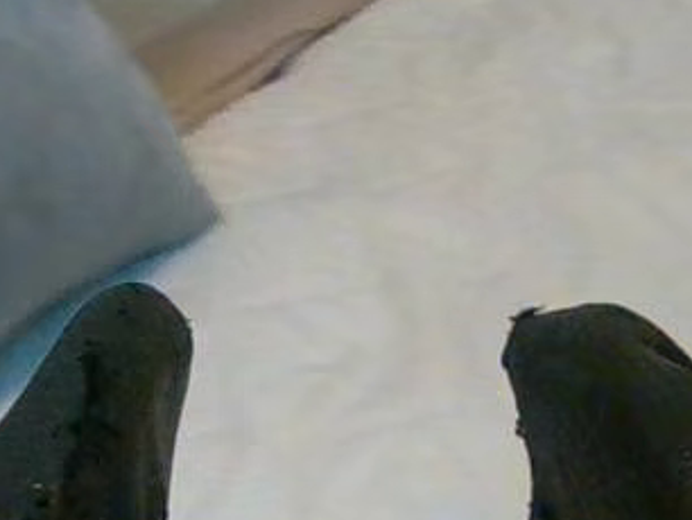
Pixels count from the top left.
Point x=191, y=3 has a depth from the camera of 76.3 centimeters.
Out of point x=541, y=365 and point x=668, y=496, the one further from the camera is point x=541, y=365.
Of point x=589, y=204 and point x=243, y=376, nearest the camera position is point x=243, y=376.
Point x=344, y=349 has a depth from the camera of 43.7 centimeters.
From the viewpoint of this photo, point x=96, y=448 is 7.2 centimeters away.
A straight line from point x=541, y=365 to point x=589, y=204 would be 44.5 centimeters long.
